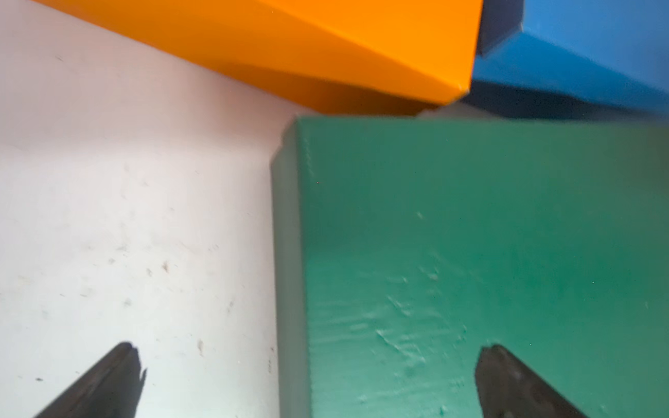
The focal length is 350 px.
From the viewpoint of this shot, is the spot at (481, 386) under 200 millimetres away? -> yes
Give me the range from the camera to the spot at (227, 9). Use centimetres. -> 20.2 centimetres
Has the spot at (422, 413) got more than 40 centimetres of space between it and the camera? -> no
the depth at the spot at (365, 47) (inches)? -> 8.2 inches
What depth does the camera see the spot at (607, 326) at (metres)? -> 0.247 metres
